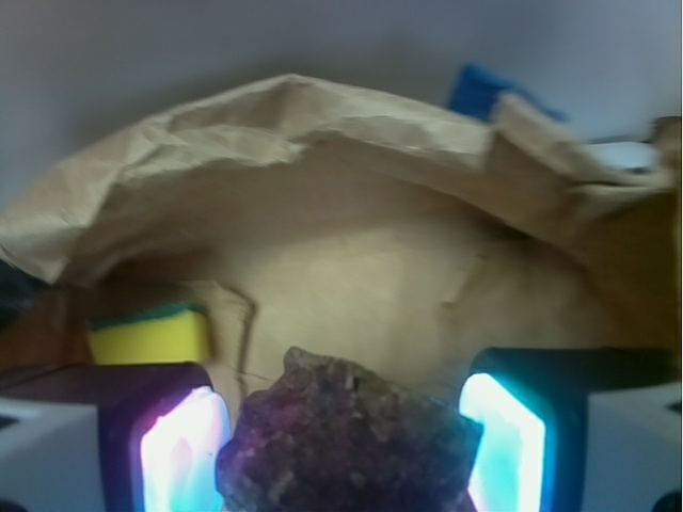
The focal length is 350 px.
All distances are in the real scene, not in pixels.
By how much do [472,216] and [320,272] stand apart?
0.08 metres

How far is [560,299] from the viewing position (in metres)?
0.15

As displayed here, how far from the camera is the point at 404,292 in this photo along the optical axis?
0.18m

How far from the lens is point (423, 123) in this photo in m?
0.09

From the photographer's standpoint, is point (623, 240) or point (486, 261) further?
point (486, 261)

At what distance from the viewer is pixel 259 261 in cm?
18.6

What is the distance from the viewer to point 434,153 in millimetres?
87

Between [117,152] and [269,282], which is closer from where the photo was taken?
[117,152]

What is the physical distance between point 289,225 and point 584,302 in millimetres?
140

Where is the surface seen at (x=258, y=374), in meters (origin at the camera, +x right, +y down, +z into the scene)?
(-0.033, 0.058, 0.178)

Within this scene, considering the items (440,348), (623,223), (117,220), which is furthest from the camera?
(440,348)

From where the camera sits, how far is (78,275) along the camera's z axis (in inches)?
6.62

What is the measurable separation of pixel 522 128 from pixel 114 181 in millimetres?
101

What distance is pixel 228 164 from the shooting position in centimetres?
10.2

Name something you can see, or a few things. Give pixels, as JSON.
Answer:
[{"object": "rock", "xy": [347, 442]}]

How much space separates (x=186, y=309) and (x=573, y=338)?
6.80 inches

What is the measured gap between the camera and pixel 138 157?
9.5 centimetres

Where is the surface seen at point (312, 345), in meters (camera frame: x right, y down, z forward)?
(-0.006, 0.042, 0.177)
